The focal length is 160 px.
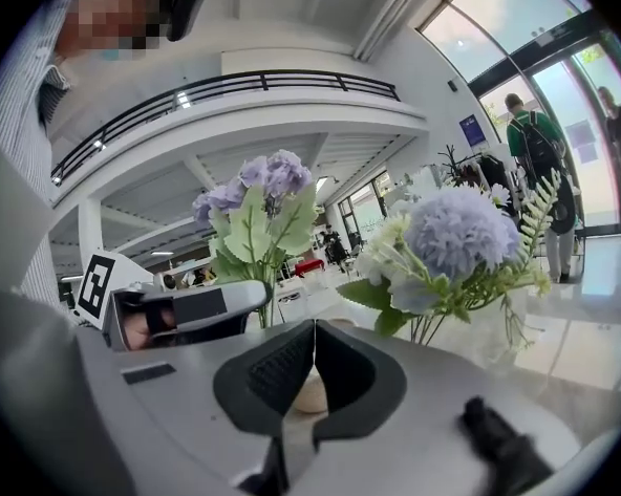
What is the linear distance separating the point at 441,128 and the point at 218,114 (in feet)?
11.17

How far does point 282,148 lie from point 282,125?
930mm

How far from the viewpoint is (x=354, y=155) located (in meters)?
3.28

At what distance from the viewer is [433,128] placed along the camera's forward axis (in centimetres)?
197.1

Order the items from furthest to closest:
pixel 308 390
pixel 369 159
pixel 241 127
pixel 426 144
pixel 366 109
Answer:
pixel 369 159
pixel 426 144
pixel 366 109
pixel 241 127
pixel 308 390

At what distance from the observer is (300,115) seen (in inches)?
60.38

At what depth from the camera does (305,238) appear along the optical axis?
0.16 m

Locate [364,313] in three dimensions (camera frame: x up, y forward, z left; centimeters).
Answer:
(-22.3, 50.3, -18.2)

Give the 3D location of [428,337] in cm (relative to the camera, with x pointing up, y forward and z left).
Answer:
(-20.7, 28.6, -26.8)

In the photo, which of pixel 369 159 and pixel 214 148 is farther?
pixel 369 159

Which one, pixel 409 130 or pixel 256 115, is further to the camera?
pixel 409 130

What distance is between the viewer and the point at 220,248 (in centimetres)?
13.0

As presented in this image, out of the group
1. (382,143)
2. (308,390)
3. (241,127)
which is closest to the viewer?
(308,390)

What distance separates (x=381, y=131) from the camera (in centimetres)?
203.8

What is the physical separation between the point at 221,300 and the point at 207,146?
2.09 m

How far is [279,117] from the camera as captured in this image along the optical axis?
147.9 centimetres

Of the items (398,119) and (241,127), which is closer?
(241,127)

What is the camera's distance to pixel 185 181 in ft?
7.35

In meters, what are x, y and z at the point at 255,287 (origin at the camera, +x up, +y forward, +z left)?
(-0.031, 0.116, 0.042)

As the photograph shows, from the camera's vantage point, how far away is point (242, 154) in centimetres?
220.7

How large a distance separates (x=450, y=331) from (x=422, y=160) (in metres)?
3.46

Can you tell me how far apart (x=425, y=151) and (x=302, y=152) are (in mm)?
2371

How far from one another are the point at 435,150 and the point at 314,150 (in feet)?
7.40
